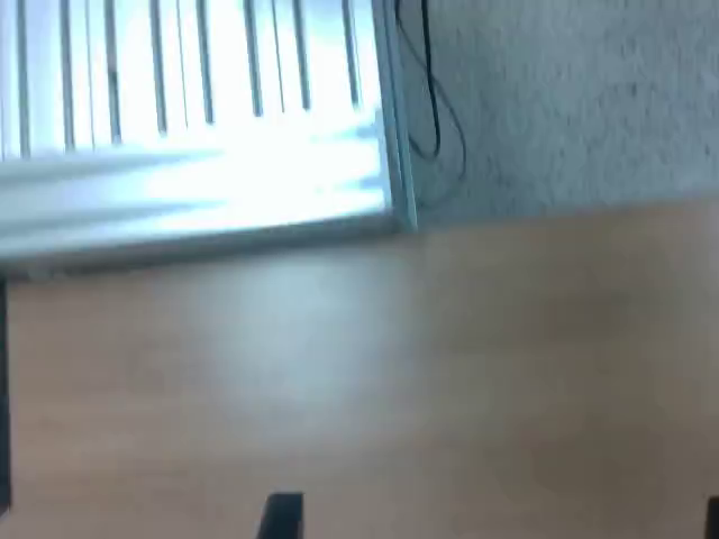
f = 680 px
nearer to lens (pixel (44, 347) / pixel (424, 36)): pixel (44, 347)
depth to pixel (701, 400) (millimeters): 416
pixel (555, 48) depth from viewpoint (millimeters): 1200
